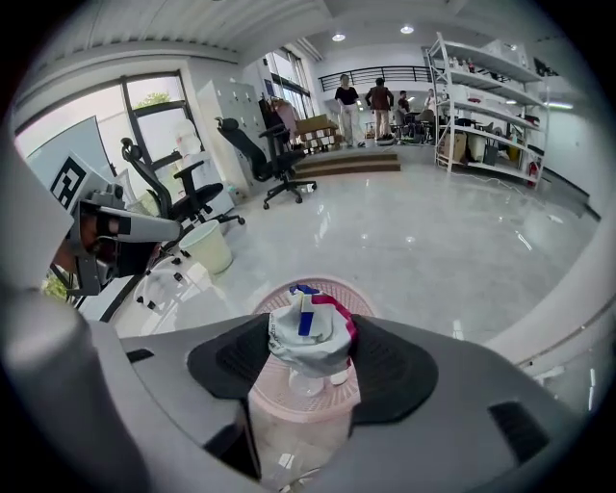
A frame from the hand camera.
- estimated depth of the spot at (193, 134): 47.3in
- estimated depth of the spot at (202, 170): 55.2in
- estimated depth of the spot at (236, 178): 79.8in
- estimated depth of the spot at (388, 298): 19.6in
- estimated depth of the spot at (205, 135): 64.9in
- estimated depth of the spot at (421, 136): 83.3in
